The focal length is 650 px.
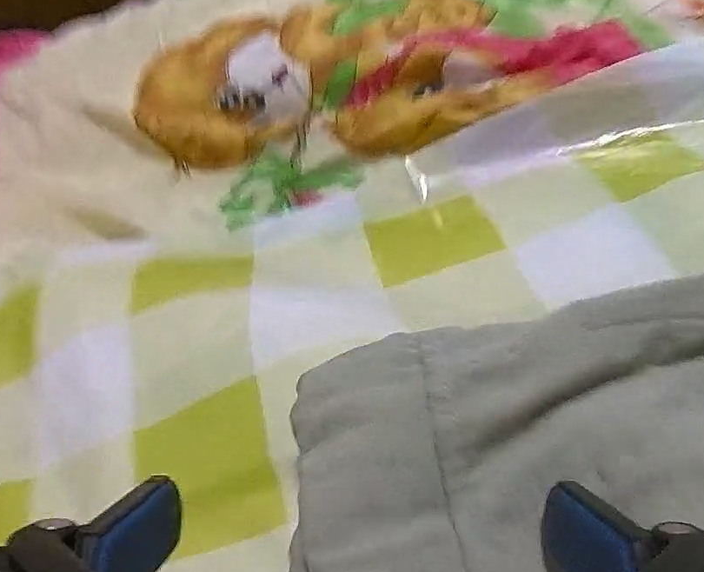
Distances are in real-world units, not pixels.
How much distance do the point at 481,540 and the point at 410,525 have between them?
0.019 m

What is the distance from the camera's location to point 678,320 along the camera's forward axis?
0.172 metres

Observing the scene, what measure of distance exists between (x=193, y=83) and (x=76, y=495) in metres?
0.337

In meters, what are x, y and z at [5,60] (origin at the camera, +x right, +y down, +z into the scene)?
(-0.471, -0.316, 0.759)

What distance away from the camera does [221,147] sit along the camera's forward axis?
1.432 ft

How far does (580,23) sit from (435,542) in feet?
1.075

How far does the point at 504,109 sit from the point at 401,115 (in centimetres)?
5.9

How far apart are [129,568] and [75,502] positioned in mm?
128

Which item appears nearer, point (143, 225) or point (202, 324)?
point (202, 324)

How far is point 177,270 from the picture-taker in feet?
0.974

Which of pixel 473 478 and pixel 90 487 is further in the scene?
pixel 90 487

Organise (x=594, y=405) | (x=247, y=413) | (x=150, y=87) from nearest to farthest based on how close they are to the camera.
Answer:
(x=594, y=405) → (x=247, y=413) → (x=150, y=87)

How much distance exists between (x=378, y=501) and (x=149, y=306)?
150 millimetres

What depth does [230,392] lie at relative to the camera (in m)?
0.224

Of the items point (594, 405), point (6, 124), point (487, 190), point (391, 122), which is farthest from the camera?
point (6, 124)

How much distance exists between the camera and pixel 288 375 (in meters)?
0.219

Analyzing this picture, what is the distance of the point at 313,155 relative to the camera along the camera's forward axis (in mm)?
384

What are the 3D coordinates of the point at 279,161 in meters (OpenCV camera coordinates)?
(-0.045, -0.078, 0.400)

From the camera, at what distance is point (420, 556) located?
154 mm

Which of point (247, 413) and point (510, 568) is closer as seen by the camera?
point (510, 568)

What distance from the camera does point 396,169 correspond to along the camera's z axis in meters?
0.344

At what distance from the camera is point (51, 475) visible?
0.232 metres

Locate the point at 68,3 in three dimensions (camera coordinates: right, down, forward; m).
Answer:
(-0.869, -0.881, 1.729)
